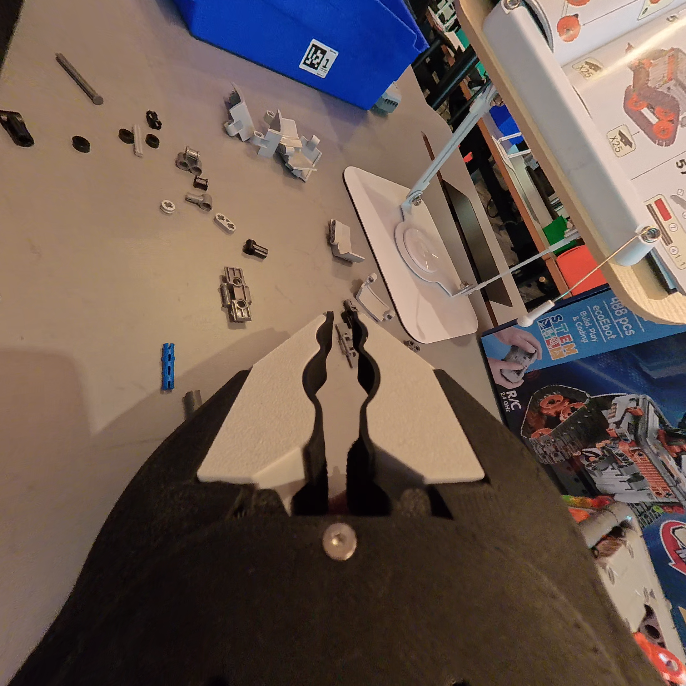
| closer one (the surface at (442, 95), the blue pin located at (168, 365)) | The blue pin located at (168, 365) |
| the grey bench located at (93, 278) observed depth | 14.5 centimetres |
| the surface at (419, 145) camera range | 52.4 centimetres |
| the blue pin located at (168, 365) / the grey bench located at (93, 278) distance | 5.7 centimetres |
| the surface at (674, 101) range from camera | 20.4 centimetres |
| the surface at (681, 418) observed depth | 23.8 centimetres |
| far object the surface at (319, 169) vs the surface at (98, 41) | The surface at (319, 169) |
